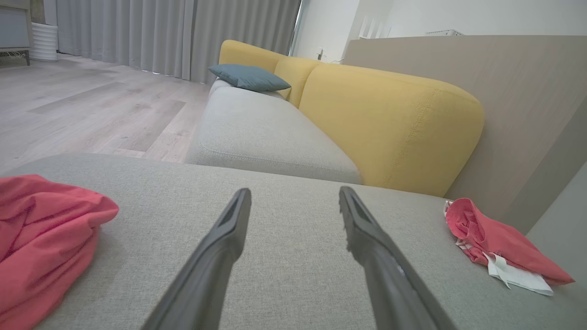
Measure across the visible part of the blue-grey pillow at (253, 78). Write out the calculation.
True size: about 64.9 cm
Edges: (208, 68), (290, 87)
Apparent size = sqrt((290 - 208)^2 + (87 - 68)^2) = 84 px
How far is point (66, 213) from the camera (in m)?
0.183
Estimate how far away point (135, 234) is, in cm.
24.9
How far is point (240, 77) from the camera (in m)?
1.559
